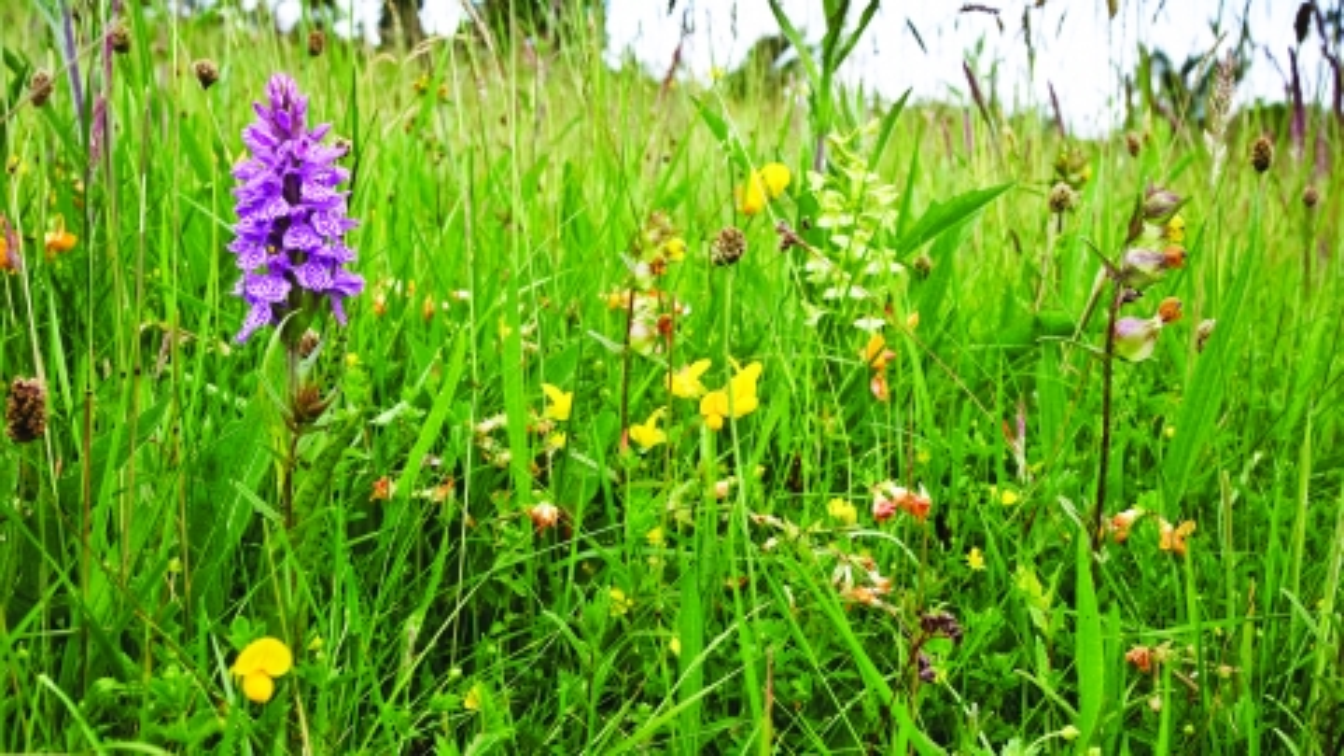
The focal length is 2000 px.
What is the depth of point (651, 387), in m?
0.781
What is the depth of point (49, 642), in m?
0.576
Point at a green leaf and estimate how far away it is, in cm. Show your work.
Position in the image: (1087, 645)
Endpoints: (1082, 533), (1090, 740)
Size in the image = √((1090 − 1082)² + (740 − 533)²) = 207 px
Physical size ≈ 6.0 cm
Depth = focal length × physical size ÷ size in the image = 2000 × 6.0 ÷ 207 = 58.0 cm
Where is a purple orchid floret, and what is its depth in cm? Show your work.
Position in the image: (289, 214)
Endpoints: (281, 74), (292, 309)
Size in the image = √((292 − 281)² + (309 − 74)²) = 235 px
Physical size ≈ 7.0 cm
Depth = focal length × physical size ÷ size in the image = 2000 × 7.0 ÷ 235 = 59.6 cm
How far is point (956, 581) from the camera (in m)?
0.685
